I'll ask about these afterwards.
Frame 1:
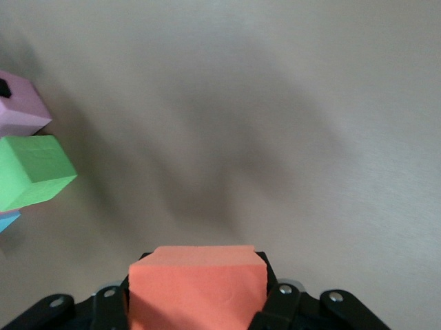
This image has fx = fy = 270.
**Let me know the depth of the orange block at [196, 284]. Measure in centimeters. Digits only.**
11.6

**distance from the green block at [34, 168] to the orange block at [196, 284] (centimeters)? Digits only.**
26.2

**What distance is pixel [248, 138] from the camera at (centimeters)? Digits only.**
25.6

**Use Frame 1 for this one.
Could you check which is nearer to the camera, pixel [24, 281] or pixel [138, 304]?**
pixel [138, 304]

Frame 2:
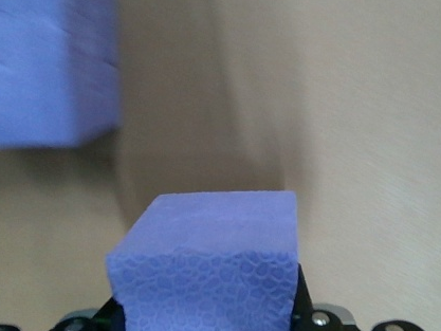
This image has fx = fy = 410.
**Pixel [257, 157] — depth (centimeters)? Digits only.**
18.7

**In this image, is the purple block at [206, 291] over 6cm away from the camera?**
yes

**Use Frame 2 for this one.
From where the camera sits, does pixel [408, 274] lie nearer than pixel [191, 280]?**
no

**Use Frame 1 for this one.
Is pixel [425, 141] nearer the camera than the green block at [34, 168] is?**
yes

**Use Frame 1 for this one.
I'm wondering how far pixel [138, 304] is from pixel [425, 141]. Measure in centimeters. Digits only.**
23.6

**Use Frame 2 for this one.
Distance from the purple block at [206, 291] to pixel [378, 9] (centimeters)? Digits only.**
13.1

